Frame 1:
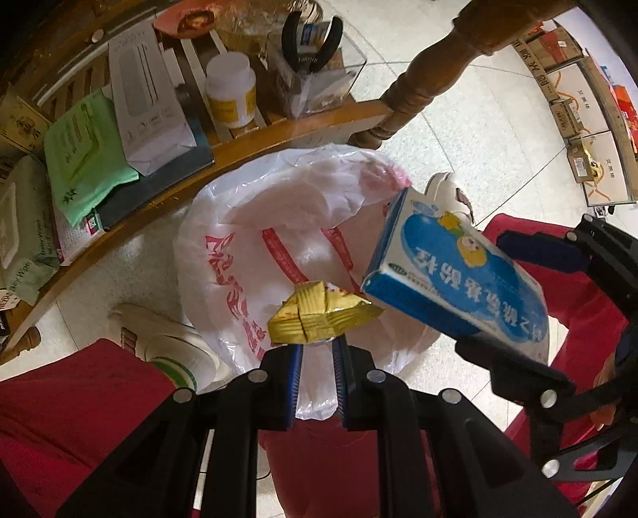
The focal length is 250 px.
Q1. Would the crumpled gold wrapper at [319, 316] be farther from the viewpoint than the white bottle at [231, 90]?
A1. no

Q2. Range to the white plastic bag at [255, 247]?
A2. 34.9 cm

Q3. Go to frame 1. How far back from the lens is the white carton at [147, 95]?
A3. 14.4 cm

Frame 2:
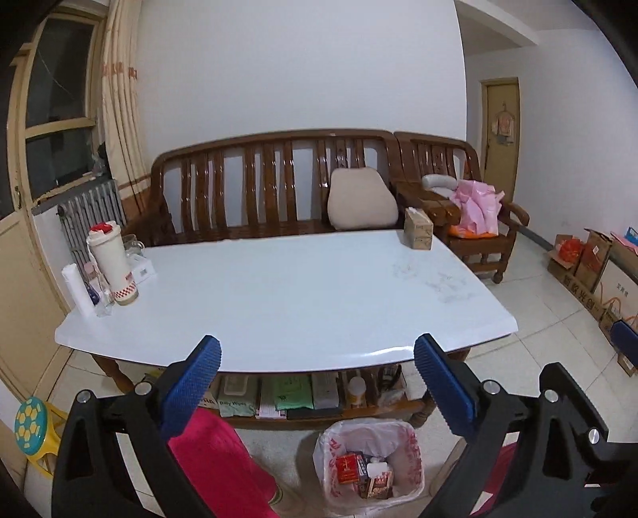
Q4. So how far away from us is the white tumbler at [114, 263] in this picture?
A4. 39.5 cm

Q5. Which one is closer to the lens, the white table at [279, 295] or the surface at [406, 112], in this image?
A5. the white table at [279, 295]

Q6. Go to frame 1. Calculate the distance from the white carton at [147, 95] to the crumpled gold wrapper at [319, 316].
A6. 24.8 cm

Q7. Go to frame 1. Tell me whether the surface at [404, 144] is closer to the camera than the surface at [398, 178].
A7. no

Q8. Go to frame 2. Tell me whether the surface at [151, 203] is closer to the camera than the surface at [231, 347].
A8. no

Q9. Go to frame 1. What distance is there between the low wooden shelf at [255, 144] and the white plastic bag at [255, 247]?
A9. 15.8 cm

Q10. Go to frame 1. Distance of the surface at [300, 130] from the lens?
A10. 24.4 cm

